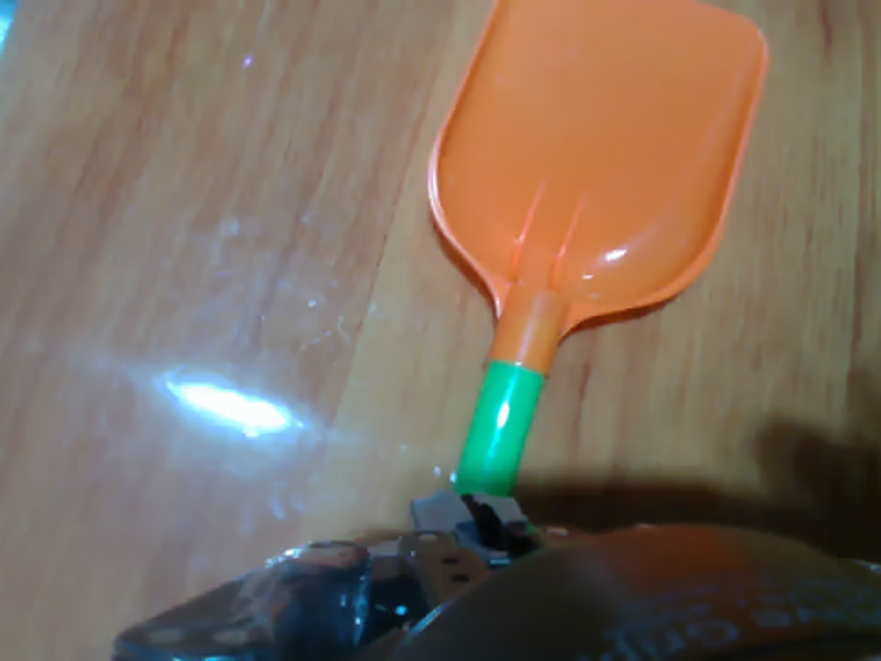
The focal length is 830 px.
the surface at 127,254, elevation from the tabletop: 0 cm
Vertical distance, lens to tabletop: 29 cm
